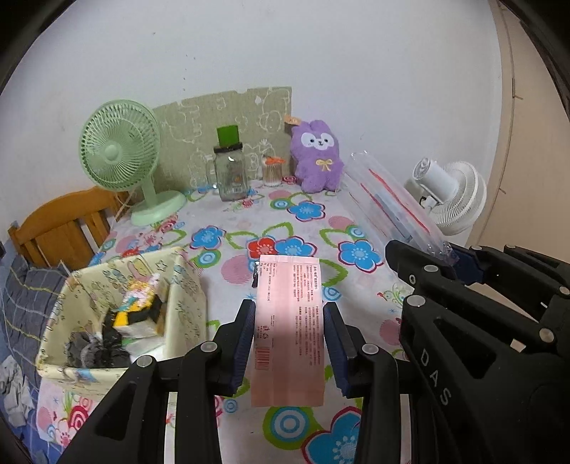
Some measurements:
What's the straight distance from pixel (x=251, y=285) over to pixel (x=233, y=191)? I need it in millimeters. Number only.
290
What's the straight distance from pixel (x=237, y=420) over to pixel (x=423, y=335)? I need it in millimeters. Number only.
205
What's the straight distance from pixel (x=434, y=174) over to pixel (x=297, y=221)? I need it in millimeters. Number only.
489
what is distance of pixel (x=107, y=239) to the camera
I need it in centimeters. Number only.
43.6
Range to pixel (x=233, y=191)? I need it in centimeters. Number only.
51.4
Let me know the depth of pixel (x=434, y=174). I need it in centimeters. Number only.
54.7
